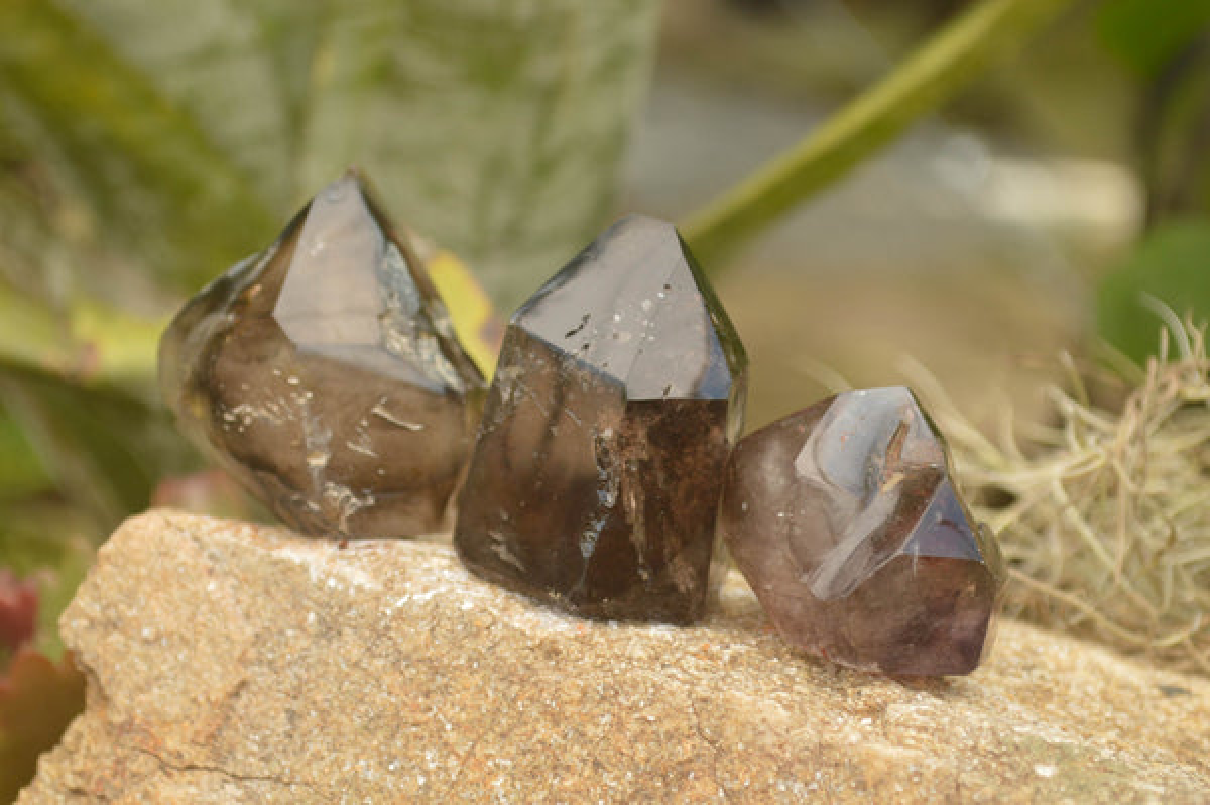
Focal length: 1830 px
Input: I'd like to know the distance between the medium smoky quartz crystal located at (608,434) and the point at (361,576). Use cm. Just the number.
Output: 4.2
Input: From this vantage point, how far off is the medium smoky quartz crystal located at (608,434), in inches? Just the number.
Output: 9.3
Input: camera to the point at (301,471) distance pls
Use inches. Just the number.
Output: 10.1
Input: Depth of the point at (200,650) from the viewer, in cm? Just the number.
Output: 25.1
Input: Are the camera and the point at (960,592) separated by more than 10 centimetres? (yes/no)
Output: Yes.
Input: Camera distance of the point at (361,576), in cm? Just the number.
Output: 25.1
